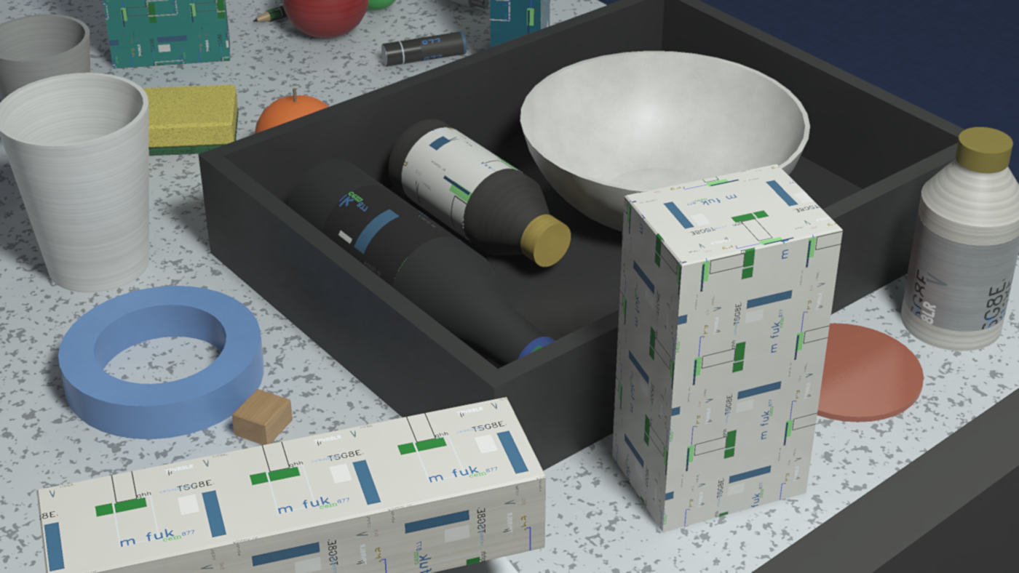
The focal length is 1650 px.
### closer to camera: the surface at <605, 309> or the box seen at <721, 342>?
the box seen at <721, 342>

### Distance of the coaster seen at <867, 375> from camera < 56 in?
yes

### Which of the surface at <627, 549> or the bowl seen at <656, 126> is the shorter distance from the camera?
the surface at <627, 549>

